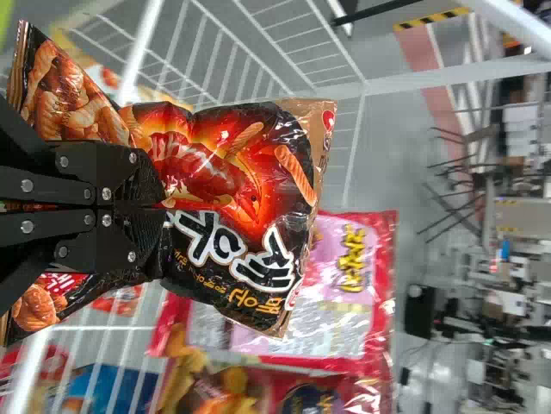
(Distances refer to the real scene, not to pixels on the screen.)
* **distance point <115, 400> to point <249, 275>:** 37.7 centimetres.
* **point <115, 400> distance from lens:** 41.9 centimetres.
* **lens-to-point <349, 358> distance:** 33.8 centimetres.
* **sensor-to-point <30, 230> distance:** 9.6 centimetres.
* **point <119, 262>–point <30, 230> distance:** 4.2 centimetres.
* **point <351, 227> or point <25, 377> nearer camera:** Point <25, 377>.
